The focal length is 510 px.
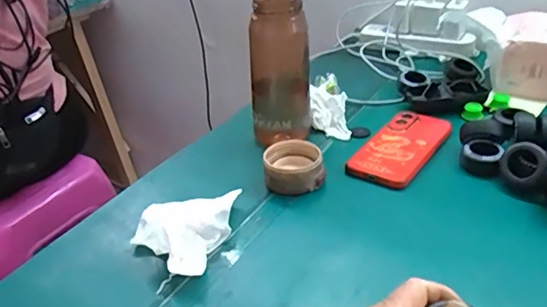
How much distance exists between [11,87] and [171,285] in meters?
0.600

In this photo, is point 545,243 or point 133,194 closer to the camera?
point 545,243

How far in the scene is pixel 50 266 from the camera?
1.595 ft

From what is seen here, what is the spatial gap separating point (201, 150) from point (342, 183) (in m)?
0.175

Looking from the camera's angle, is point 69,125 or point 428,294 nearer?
point 428,294

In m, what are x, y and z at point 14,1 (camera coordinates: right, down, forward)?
(-0.416, -0.245, 0.817)

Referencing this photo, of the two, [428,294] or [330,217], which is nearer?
[428,294]

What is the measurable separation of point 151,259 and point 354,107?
372 mm

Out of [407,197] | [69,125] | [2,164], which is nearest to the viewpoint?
[407,197]

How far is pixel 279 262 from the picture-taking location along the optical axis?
48.8cm

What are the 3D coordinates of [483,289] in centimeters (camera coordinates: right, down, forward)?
(18.5, 11.9, 44.7)

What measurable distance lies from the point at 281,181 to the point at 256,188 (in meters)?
0.033

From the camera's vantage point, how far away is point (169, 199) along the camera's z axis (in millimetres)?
574

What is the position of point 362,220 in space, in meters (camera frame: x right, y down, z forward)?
(0.093, 0.070, 0.530)

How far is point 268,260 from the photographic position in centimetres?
49.0

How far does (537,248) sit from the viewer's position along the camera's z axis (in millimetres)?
487

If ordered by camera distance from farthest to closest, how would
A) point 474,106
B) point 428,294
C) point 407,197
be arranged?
1. point 474,106
2. point 407,197
3. point 428,294

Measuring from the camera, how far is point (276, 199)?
1.859 ft

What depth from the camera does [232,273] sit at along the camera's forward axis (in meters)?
0.477

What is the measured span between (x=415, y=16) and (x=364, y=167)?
0.416m

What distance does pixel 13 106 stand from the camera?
2.999ft

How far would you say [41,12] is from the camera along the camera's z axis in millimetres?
957

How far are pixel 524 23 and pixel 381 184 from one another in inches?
14.54
